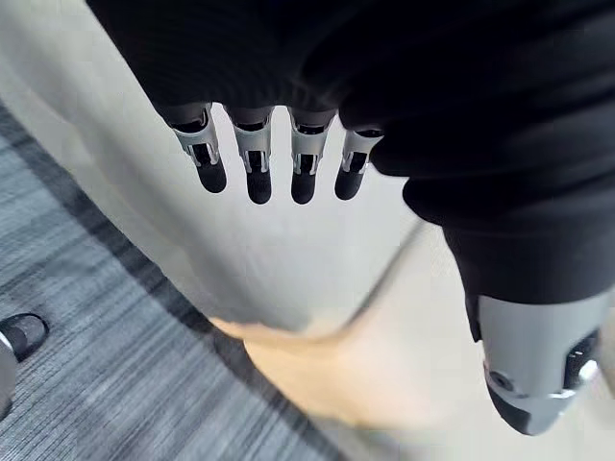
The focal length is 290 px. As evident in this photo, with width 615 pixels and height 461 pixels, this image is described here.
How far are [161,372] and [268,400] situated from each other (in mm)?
250

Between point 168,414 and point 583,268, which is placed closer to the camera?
point 583,268

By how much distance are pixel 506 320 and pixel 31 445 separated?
698 mm

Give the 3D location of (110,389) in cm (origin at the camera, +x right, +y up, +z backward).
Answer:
(-37.1, -27.1, -52.8)

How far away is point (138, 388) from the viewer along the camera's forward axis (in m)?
0.553

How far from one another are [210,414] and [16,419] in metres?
0.312

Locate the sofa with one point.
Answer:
(289,269)

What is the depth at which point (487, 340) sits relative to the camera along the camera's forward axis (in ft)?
0.266

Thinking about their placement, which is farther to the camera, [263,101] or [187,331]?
[187,331]

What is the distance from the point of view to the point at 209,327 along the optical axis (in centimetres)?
64.8

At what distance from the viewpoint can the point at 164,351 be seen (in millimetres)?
592

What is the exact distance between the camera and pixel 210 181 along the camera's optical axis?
0.528 feet

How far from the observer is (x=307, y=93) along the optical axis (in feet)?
0.240

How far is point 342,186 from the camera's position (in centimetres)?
17.1

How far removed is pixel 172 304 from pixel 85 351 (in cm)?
15.8

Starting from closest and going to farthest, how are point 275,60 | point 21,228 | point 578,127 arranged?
point 578,127, point 275,60, point 21,228

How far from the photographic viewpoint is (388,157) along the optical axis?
68mm

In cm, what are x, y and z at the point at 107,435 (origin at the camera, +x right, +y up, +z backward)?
(-36.6, -34.6, -51.2)
